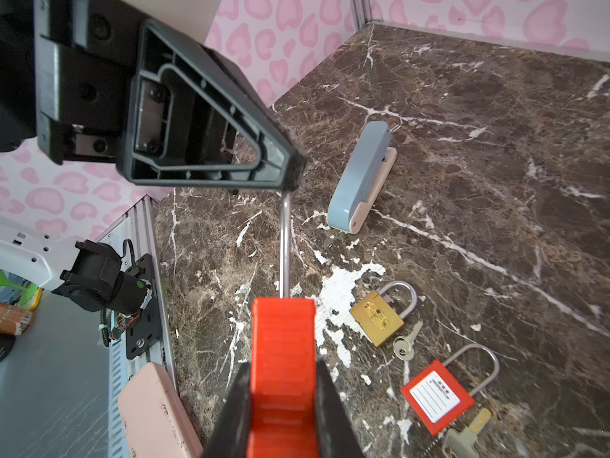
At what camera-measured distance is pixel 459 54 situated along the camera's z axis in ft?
1.561

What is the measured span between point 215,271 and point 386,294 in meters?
0.282

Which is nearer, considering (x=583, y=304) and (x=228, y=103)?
(x=228, y=103)

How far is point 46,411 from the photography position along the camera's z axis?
42.0cm

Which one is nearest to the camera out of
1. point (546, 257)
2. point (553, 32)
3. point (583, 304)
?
point (583, 304)

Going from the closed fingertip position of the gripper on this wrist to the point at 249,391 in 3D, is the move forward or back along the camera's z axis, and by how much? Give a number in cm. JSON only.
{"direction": "back", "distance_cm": 1.9}

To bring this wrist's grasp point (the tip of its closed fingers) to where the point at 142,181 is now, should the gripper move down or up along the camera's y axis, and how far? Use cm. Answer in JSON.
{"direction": "up", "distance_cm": 7.2}

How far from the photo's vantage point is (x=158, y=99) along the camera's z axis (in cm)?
10.9

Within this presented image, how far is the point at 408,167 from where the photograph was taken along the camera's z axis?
39.7 cm

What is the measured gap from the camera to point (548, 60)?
40.1 centimetres

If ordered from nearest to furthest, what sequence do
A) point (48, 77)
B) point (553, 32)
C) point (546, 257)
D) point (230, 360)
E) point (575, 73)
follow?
1. point (48, 77)
2. point (546, 257)
3. point (230, 360)
4. point (575, 73)
5. point (553, 32)

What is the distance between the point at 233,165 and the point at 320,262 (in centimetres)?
28.2

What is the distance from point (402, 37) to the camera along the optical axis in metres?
0.567

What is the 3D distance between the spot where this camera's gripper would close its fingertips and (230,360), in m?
0.298

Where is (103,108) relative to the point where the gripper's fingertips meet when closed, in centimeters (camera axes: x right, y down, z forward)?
(-8.0, -10.2, 1.4)

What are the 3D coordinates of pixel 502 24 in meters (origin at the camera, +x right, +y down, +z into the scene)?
(0.325, -0.319, 0.466)

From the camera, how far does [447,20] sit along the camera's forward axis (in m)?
0.534

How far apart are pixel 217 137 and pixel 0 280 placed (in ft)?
2.872

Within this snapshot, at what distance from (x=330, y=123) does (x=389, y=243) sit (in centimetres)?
27.9

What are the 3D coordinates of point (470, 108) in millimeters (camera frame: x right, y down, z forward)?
(242, -166, 408)

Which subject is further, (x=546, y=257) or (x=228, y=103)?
(x=546, y=257)

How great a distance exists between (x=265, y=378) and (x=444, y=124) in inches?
17.57

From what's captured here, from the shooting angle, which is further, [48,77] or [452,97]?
[452,97]

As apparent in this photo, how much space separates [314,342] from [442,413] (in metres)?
0.225

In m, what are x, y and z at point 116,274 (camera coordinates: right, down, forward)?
(-0.319, 0.072, 0.402)

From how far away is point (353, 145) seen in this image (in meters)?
0.463

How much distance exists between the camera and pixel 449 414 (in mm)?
232
